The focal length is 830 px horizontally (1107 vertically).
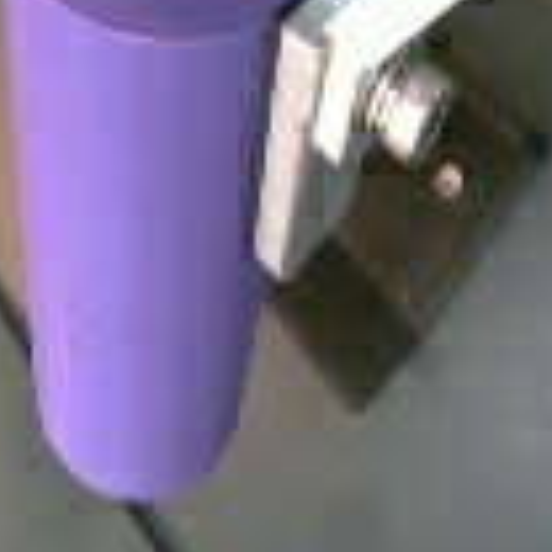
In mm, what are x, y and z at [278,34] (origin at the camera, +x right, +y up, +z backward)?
(0, 23, -107)

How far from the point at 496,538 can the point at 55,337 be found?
25.6 centimetres

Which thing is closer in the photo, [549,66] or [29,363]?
[549,66]

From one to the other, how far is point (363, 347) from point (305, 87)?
254 millimetres

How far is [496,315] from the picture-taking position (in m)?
0.357

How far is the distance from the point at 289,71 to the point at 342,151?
0.010 meters

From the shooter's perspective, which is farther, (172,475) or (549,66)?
(549,66)

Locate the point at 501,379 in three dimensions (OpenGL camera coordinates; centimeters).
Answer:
(9.0, -3.2, -35.7)

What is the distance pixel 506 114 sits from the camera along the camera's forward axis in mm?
313

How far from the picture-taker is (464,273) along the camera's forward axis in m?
0.356

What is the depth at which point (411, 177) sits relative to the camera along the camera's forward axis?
0.360 meters

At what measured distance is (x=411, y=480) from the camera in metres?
0.372

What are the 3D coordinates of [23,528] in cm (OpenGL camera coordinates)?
(-12.6, -9.5, -40.2)

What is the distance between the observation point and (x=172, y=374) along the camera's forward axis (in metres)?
0.154

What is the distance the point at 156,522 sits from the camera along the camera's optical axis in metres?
0.420

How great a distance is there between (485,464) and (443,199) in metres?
0.084

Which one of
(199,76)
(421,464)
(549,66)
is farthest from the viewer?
(421,464)

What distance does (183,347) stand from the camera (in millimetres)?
149

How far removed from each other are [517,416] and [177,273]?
0.252 metres

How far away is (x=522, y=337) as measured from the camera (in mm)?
354

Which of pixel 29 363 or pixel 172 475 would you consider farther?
pixel 29 363

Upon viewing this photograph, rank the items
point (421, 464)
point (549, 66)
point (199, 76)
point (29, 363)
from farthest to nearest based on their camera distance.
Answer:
point (29, 363)
point (421, 464)
point (549, 66)
point (199, 76)
